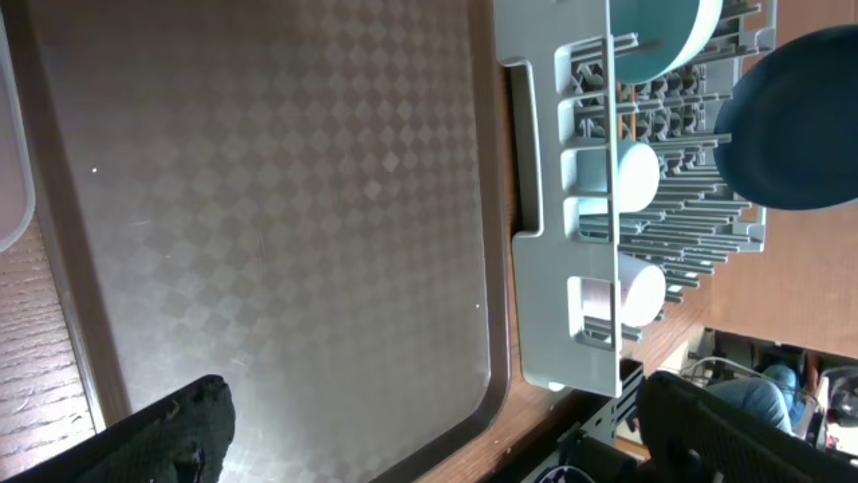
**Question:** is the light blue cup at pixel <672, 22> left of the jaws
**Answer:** No.

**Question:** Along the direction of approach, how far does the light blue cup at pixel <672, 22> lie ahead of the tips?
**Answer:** ~34 cm.

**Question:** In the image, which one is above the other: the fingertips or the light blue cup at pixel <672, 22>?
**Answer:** The light blue cup at pixel <672, 22>.

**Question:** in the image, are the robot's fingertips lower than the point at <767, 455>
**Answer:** No.

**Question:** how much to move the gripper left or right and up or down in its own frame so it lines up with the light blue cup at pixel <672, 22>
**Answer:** 20 cm right and 8 cm up.

